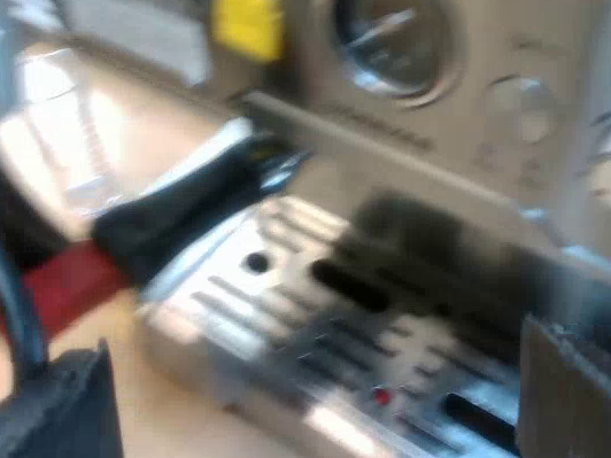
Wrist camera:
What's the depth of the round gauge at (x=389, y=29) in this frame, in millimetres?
199 millimetres.
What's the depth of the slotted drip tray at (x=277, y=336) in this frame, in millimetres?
395 millimetres.
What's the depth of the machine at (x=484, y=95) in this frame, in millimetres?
192 millimetres.
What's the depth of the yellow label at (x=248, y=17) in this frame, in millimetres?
220 millimetres.
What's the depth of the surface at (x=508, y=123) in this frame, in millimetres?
192 millimetres.
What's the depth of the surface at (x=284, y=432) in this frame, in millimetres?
399 millimetres.
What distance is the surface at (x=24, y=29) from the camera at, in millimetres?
724 millimetres.
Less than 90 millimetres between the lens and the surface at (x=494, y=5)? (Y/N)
N.
